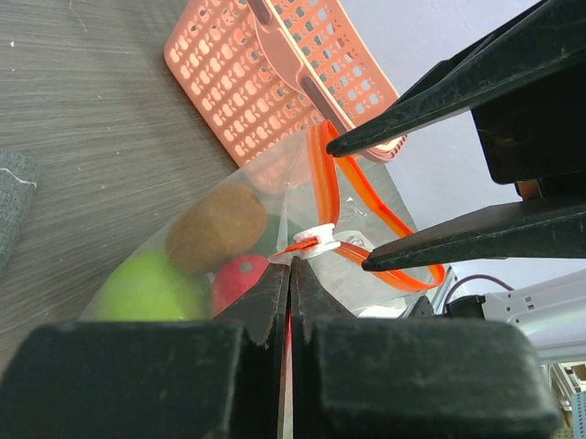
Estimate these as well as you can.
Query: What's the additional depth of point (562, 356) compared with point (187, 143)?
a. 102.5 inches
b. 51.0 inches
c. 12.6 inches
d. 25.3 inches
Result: c. 12.6 inches
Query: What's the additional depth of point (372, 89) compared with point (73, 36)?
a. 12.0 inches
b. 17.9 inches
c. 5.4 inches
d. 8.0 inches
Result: c. 5.4 inches
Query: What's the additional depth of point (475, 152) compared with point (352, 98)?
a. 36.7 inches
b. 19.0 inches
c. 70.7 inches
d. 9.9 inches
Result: d. 9.9 inches
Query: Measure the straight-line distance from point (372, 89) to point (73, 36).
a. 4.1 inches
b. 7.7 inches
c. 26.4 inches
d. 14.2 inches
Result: d. 14.2 inches
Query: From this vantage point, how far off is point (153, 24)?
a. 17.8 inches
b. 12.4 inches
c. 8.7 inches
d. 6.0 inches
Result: a. 17.8 inches
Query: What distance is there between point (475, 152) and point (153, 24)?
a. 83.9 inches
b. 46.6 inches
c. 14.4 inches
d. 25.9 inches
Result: d. 25.9 inches
